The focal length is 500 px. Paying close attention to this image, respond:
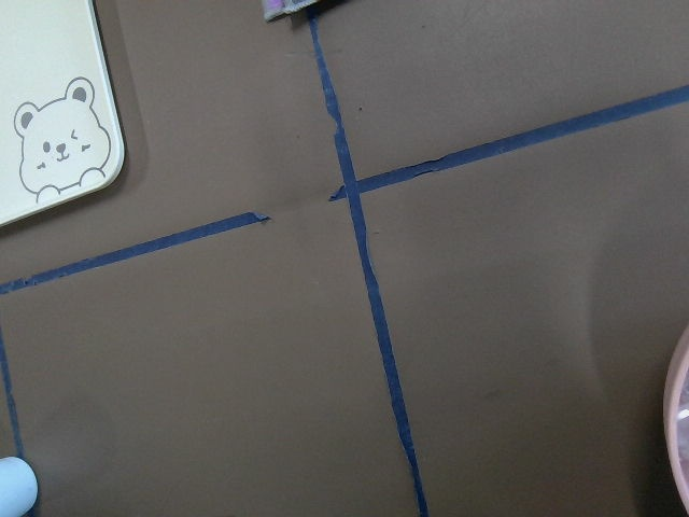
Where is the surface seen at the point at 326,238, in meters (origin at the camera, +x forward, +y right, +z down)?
(0.394, -0.015, -0.014)

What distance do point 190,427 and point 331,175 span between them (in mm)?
251

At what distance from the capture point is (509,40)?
0.349 meters

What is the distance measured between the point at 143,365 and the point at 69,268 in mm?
121

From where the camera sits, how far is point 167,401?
443mm

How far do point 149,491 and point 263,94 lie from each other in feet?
1.200

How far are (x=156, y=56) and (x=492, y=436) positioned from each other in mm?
417

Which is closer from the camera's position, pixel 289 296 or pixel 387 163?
pixel 387 163

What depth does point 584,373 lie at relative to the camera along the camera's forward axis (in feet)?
1.108

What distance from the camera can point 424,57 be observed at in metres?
0.367

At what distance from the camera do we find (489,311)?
0.357 m

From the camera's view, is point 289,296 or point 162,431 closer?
point 289,296

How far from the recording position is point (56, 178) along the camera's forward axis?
1.550 feet

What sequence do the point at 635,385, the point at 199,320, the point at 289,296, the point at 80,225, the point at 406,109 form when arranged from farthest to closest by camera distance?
1. the point at 80,225
2. the point at 199,320
3. the point at 289,296
4. the point at 406,109
5. the point at 635,385

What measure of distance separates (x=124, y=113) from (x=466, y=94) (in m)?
0.302

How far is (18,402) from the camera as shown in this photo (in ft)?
1.631

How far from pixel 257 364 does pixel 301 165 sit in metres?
0.168

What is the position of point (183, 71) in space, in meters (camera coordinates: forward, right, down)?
(0.430, -0.140, -0.160)

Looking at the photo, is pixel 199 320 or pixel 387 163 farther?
pixel 199 320

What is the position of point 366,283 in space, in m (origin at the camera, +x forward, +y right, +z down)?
(0.384, 0.016, 0.021)

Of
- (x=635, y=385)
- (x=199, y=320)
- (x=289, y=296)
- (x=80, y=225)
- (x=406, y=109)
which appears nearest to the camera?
(x=635, y=385)

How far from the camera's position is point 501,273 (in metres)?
0.354

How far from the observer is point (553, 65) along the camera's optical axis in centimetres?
34.0
